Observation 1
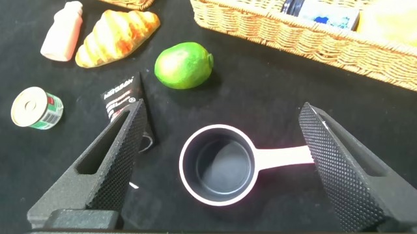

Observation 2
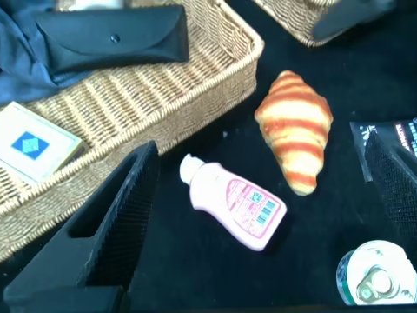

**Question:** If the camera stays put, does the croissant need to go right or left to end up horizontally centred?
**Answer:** left

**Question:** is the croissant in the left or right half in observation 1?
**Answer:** left

